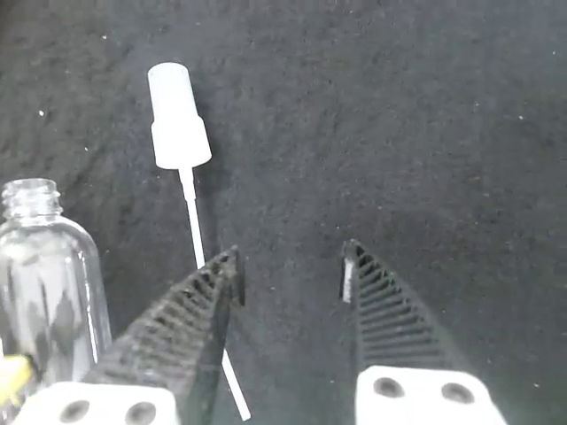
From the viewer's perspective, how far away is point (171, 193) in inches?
7.09

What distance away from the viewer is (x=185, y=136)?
0.543 feet

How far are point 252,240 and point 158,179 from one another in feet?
0.17

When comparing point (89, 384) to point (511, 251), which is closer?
point (89, 384)

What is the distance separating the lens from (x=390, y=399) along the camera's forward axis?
7.5 centimetres

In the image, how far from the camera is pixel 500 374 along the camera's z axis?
172 millimetres

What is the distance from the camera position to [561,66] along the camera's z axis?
187mm

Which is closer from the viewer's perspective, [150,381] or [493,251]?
[150,381]

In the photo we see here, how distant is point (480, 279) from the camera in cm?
17.7

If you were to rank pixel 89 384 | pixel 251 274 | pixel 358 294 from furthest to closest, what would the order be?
pixel 251 274
pixel 358 294
pixel 89 384

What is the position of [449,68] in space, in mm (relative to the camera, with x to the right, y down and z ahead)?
(80, -65, 187)

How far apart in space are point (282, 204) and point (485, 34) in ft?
0.41

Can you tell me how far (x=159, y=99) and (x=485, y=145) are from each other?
0.15 m

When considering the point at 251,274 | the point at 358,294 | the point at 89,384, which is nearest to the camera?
the point at 89,384

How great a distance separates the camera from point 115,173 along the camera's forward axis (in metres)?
0.18

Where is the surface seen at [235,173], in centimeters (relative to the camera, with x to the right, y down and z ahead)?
(-1.9, -1.5, 18.1)

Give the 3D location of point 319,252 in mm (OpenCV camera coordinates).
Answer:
(18, 20, 177)

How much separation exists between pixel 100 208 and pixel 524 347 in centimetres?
19.5

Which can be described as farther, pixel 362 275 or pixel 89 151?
pixel 89 151

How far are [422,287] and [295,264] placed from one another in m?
0.06

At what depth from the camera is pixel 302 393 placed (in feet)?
0.56

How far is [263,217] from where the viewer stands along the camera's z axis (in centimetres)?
17.9

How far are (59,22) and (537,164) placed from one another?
0.23m
